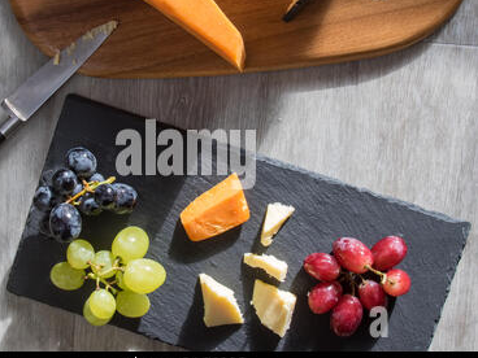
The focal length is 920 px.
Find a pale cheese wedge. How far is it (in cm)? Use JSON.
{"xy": [273, 306], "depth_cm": 66.9}
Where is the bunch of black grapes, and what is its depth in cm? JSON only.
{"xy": [78, 196], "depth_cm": 65.4}
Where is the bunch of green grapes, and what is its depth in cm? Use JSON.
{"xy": [112, 275], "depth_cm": 66.4}
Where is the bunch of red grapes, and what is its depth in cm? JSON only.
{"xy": [355, 280], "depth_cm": 67.6}
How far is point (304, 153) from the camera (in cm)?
69.7
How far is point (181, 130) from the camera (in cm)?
69.1
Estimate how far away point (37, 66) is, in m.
0.698
